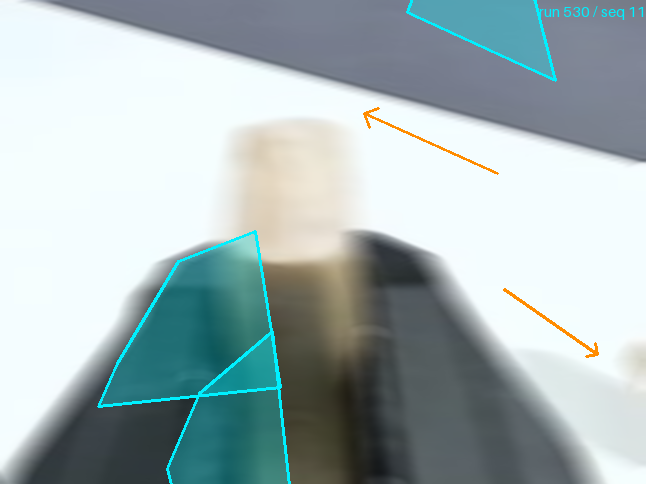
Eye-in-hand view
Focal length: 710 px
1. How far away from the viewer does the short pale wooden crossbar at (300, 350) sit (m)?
0.069 m
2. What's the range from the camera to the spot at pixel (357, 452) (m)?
0.073 m
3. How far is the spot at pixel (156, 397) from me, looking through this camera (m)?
0.065 m
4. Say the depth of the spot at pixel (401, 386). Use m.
0.063 m
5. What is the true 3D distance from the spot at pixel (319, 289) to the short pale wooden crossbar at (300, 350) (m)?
0.007 m
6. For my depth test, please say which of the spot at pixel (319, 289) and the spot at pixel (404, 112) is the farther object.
the spot at pixel (404, 112)
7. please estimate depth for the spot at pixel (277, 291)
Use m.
0.067 m
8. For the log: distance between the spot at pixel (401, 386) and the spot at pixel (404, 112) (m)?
0.444 m
